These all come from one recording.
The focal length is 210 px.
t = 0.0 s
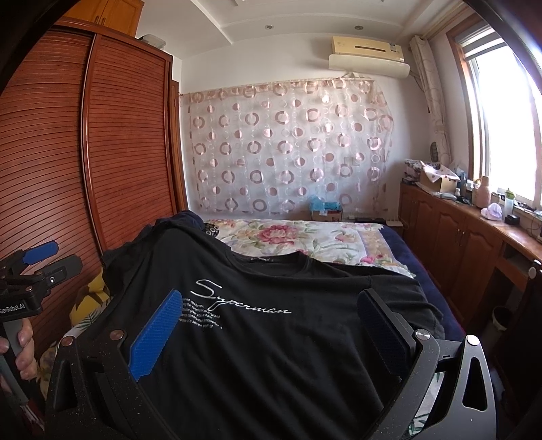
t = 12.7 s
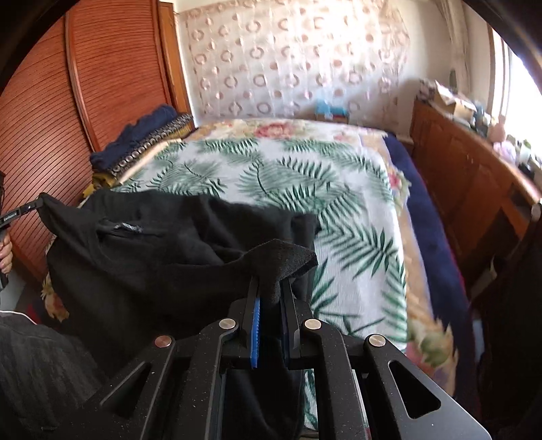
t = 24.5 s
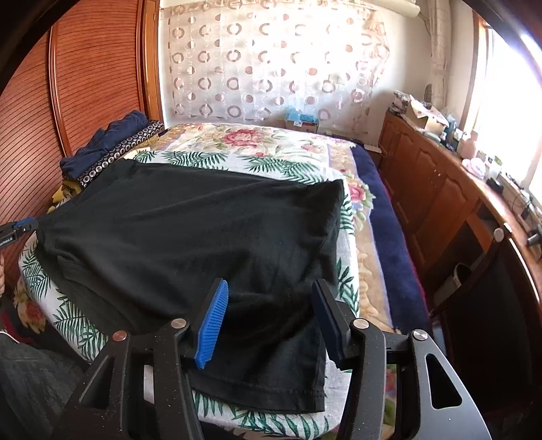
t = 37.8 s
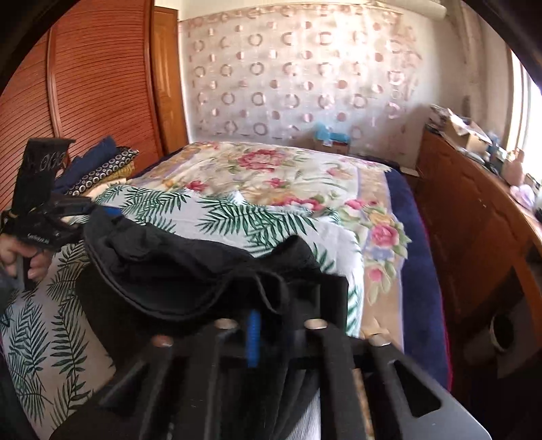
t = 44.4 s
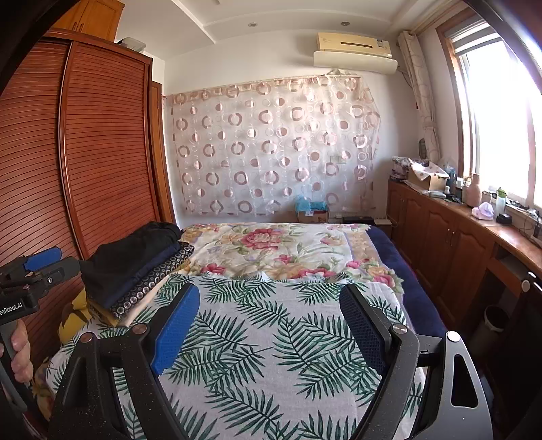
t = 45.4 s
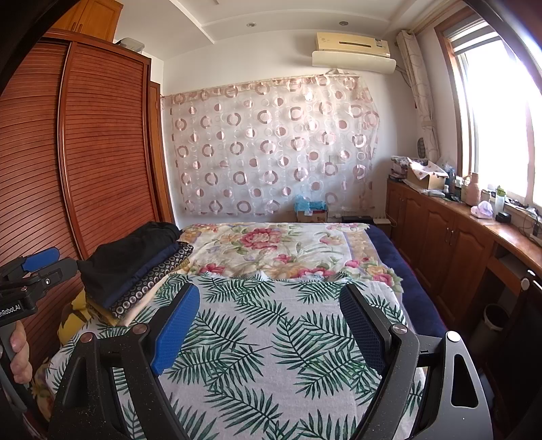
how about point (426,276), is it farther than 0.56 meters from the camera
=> Yes.
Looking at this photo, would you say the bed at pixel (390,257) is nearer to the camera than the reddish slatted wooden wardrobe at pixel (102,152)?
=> No.
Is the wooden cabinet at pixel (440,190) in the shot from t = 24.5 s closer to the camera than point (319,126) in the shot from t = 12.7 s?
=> Yes.
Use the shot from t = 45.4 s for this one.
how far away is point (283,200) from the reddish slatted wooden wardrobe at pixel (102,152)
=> About 1.69 meters.
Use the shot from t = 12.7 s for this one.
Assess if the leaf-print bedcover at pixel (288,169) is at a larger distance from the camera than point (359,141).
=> No.
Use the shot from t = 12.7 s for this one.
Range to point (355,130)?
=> About 1.18 meters.
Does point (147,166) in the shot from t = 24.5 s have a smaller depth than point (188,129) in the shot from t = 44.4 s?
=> Yes.
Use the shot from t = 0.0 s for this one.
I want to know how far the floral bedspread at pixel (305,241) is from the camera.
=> About 1.24 meters.
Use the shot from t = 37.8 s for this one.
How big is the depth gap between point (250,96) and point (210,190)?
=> About 0.78 meters.
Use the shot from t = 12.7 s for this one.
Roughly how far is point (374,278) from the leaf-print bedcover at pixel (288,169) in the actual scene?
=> About 0.21 meters.
